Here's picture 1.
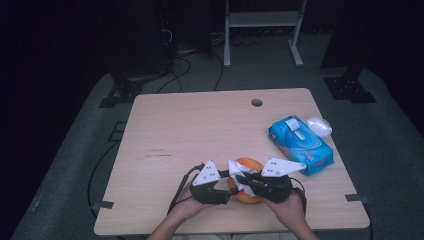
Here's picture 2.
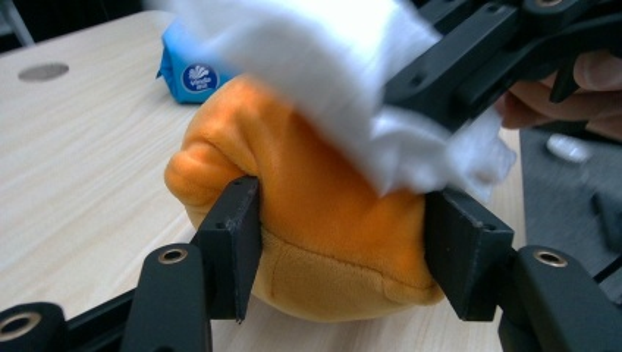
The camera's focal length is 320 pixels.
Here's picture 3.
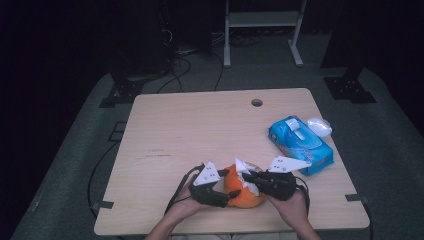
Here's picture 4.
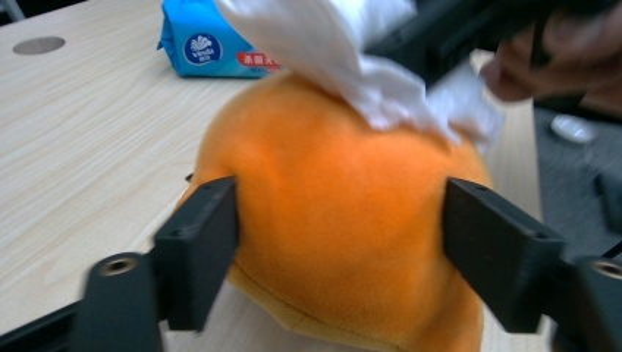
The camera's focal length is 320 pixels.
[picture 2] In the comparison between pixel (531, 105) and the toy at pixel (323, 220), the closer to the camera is the toy at pixel (323, 220).
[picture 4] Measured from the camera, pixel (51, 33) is 38cm away.
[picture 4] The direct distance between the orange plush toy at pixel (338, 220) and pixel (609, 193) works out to 150cm.
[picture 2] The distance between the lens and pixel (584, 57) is 9cm.
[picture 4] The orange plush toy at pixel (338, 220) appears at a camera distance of 8cm.
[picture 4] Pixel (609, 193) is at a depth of 114cm.
